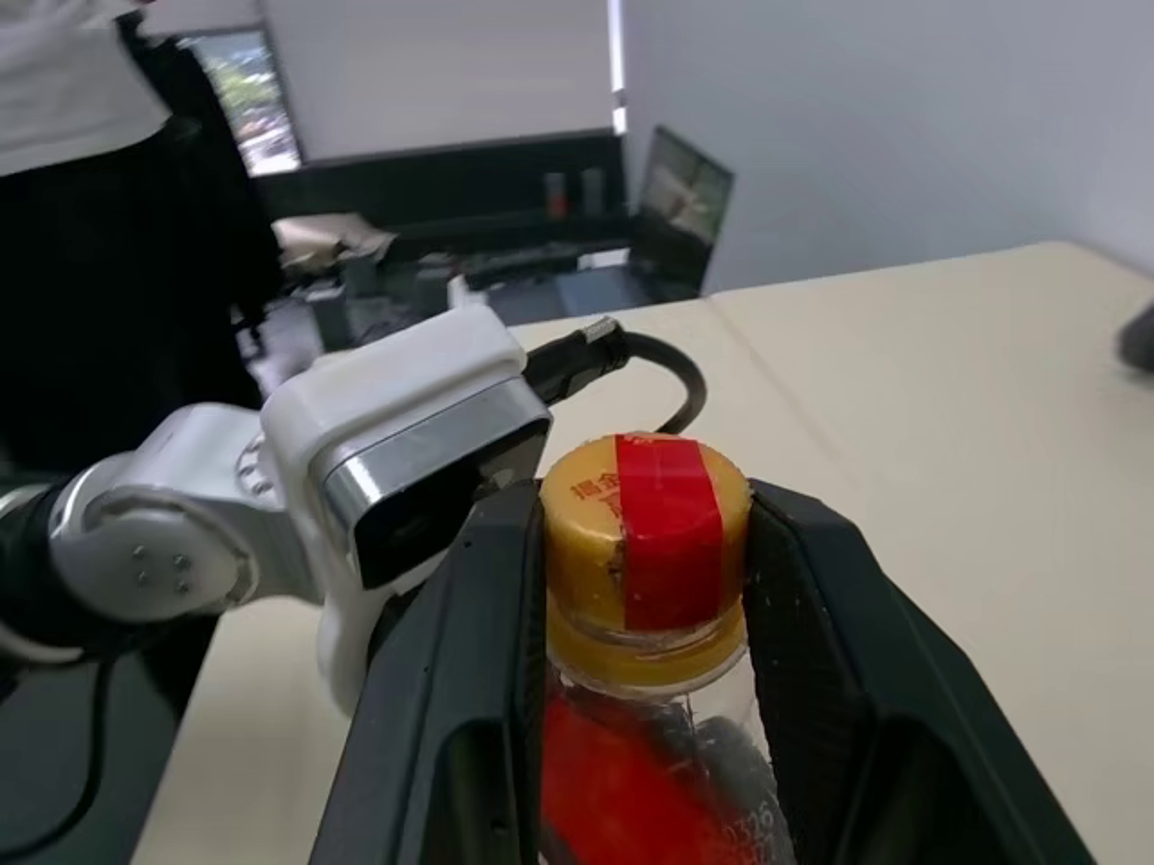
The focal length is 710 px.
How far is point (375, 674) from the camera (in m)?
0.063
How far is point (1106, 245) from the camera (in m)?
0.680
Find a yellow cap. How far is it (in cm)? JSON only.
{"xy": [644, 537], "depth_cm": 8.3}
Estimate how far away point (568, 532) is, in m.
0.086
